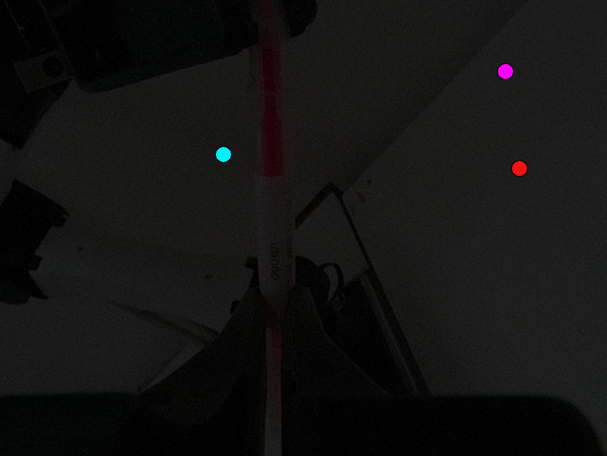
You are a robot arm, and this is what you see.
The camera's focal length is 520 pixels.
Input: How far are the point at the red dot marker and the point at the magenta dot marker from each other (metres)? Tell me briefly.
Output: Estimated: 0.161 m.
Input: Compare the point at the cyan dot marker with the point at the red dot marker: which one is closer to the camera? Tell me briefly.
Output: I'd say the point at the red dot marker.
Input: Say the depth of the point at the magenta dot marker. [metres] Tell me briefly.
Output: The depth is 0.590 m.
